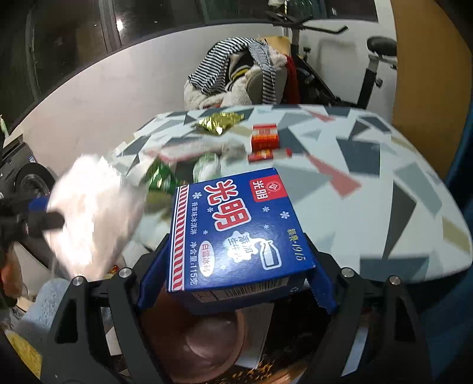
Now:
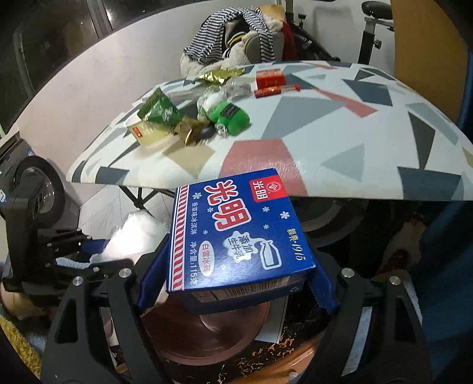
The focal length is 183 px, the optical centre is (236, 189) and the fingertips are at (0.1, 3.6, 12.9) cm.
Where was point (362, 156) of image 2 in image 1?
[331, 246]
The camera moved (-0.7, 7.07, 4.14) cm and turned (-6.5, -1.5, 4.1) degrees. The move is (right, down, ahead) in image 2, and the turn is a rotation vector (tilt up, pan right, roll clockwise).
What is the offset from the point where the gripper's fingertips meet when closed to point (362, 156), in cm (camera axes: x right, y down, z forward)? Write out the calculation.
Same point in image 1: (331, 246)
Lens distortion: too large to triangulate
Estimated depth ≈ 14.8 cm
Right of the camera ≈ 12.5 cm
Down from the camera ≈ -3.3 cm
Offset = (right, down, depth) − fingertips = (12.5, -3.3, 14.8) − (0.1, 3.6, 12.9) = (12.4, -6.9, 1.9) cm
Between the fingers? no
